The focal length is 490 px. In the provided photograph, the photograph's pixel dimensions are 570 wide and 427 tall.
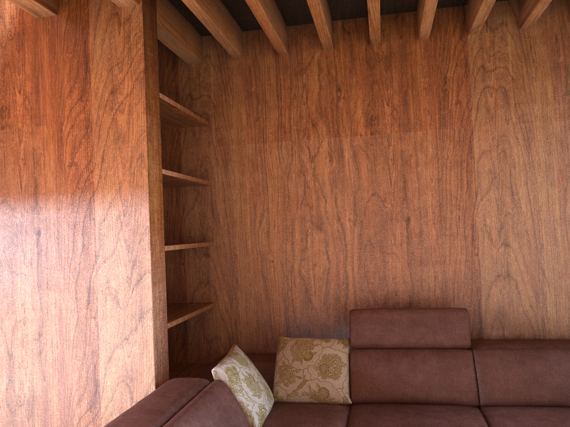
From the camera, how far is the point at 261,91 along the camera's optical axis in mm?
3054

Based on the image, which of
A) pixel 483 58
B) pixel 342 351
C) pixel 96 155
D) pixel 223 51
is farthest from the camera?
pixel 223 51

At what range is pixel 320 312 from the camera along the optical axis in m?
2.96

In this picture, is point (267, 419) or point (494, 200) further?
point (494, 200)

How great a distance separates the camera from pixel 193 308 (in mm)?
2867

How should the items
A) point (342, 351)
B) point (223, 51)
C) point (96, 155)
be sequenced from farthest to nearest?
point (223, 51)
point (342, 351)
point (96, 155)

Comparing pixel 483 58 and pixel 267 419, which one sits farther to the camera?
pixel 483 58

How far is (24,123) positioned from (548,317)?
292cm

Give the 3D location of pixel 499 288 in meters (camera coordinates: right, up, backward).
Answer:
(1.16, -0.41, -2.78)

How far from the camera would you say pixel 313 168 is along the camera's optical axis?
2.98 m

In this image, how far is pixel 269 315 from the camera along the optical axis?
3014 millimetres

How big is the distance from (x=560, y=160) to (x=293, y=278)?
166cm

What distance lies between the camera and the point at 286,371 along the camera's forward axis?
2.62m

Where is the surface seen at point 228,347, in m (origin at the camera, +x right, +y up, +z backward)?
(-0.40, -0.81, -3.06)

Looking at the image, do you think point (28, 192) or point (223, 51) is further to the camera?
point (223, 51)

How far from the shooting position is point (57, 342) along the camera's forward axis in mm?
2337

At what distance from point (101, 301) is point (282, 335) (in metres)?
1.13

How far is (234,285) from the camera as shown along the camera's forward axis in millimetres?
3058

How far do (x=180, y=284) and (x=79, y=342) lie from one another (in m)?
0.87

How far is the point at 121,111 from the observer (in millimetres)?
2302

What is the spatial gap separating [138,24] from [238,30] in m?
0.82

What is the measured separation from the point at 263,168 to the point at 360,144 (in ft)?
2.00

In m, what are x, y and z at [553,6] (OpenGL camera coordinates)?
(1.45, 1.18, -2.76)
